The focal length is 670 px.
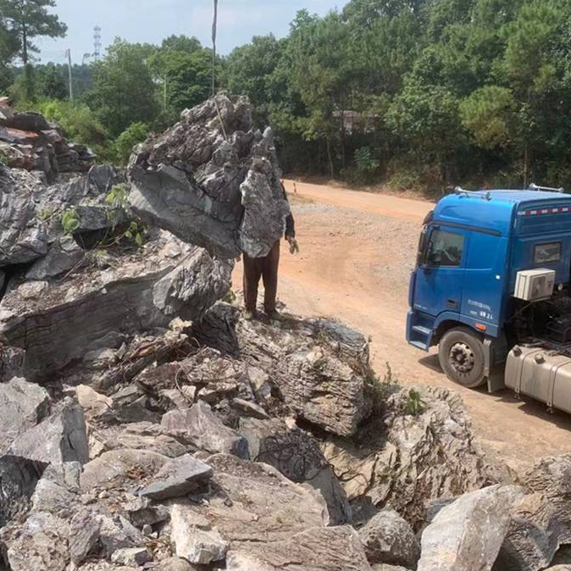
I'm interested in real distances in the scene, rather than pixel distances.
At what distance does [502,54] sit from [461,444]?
2138 cm

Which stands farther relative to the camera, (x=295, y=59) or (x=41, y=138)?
(x=295, y=59)

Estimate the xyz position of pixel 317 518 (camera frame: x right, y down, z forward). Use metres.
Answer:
(0.20, 1.47, 4.32)

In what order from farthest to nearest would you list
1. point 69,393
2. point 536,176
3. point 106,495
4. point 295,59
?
point 295,59 → point 536,176 → point 69,393 → point 106,495

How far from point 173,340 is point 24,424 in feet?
7.44

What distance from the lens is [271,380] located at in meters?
7.02

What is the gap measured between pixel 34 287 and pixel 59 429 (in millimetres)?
2853

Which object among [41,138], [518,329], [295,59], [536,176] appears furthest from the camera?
[295,59]

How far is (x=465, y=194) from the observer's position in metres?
9.25

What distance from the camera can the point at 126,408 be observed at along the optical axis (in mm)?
5916

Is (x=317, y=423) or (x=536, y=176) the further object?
(x=536, y=176)

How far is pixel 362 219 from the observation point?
22.0 m

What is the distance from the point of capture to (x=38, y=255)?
23.7ft

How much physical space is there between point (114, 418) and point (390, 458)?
8.59 feet

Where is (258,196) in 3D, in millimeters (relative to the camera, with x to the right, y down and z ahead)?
(-290, -959, 7193)

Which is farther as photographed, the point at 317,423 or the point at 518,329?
the point at 518,329

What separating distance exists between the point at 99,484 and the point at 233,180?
4.03m

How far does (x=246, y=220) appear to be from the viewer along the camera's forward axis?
726cm

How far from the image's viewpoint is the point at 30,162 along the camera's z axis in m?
14.8

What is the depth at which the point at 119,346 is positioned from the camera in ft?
22.3

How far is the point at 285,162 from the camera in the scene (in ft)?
115

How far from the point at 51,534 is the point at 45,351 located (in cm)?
329

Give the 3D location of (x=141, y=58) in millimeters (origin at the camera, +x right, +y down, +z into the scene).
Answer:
(-6706, -10529, 30315)
